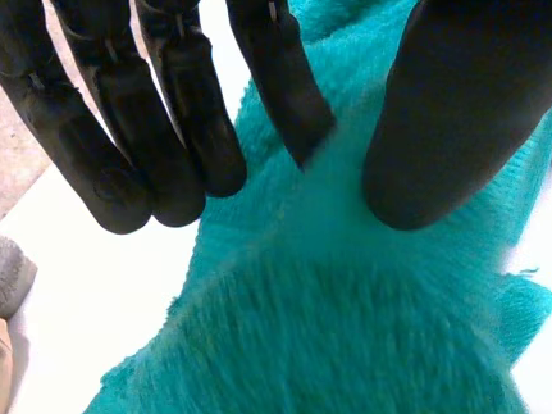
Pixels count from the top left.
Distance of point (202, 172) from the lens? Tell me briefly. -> That's 137 mm.
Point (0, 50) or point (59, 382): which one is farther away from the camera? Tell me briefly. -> Point (59, 382) lies farther out.
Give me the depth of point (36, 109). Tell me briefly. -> Its depth is about 113 mm.
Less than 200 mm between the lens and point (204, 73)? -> Yes
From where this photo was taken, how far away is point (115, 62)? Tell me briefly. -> Its depth is about 121 mm.
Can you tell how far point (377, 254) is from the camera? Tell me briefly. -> I'd say 107 mm.
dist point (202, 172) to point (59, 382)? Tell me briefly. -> 193 mm or so.
